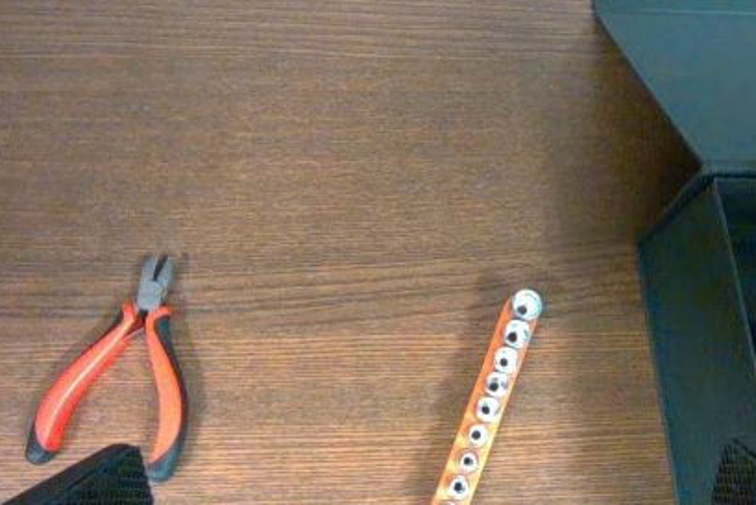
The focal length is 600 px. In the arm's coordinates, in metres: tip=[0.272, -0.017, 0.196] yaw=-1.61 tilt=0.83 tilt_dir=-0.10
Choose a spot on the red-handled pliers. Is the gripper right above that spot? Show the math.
Red-handled pliers: at (145, 313)
Where the gripper would land: (405, 490)
Error right in the image ≈ -0.130 m
Error up in the image ≈ 0.081 m
Image right, in the arm's axes = (cos(yaw), sin(yaw)) = (cos(-1.61), sin(-1.61)) = (-0.039, -0.999)
Image up, in the arm's axes = (-sin(yaw), cos(yaw)) = (0.999, -0.039)
Move = error right · image right + error up · image up = -0.130 · (-0.039, -0.999) + 0.081 · (0.999, -0.039) = (0.086, 0.127) m
Target = tip + move = (0.272, -0.017) + (0.086, 0.127) = (0.358, 0.110) m
Distance to move = √(0.086² + 0.127²) = 0.153 m
Lined up (within 0.02 m)? 0.153 ≥ 0.02, so no
